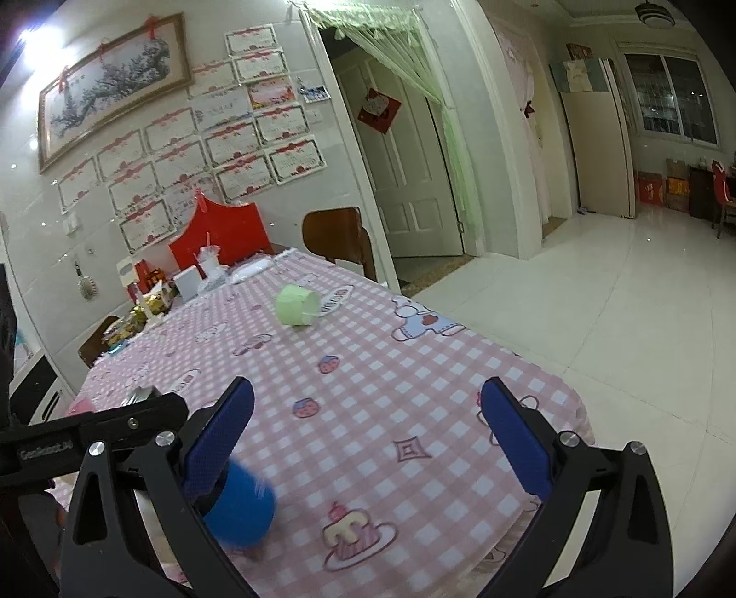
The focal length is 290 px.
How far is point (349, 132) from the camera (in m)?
1.38
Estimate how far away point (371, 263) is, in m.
0.91
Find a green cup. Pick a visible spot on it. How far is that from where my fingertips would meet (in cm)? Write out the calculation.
Where the fingertips would meet: pixel (368, 379), depth ≈ 12.9 cm
Green cup: pixel (297, 304), depth ≈ 39.0 cm
Forward = object depth - fingertip depth = 39.0 - 12.9 = 26.1 cm
Right of the fingertips ≈ -9.7 cm
Down from the fingertips ≈ -3.2 cm
Straight-line distance = √(forward² + right² + down²) = √(26.1² + (-9.7)² + (-3.2)²) = 28.0 cm
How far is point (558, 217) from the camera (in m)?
2.41
